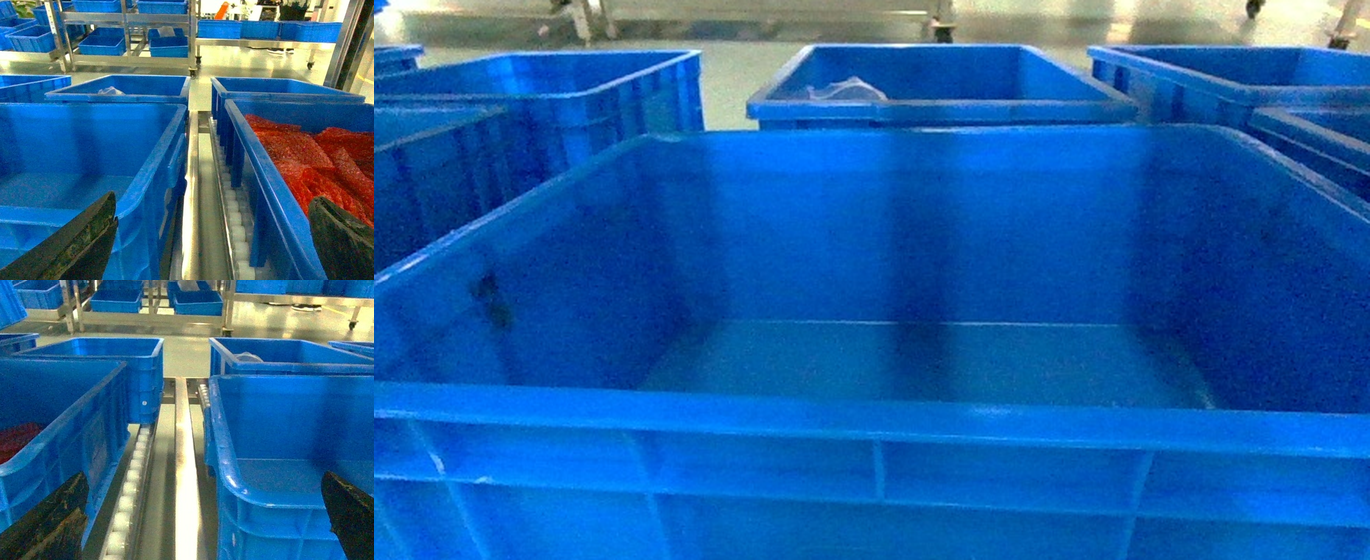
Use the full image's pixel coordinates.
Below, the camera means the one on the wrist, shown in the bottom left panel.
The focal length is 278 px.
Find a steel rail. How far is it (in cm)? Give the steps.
Position in the image: (184, 477)
Opposite edges: (175, 478), (197, 478)
Apparent size = 197 - 175 = 22 px
True size ~ 3.7 cm
Distance from the camera = focal length * true size / apparent size = 278 * 3.7 / 22 = 46.8 cm
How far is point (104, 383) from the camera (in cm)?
39.4
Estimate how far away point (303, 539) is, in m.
0.179
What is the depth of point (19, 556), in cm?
6.5
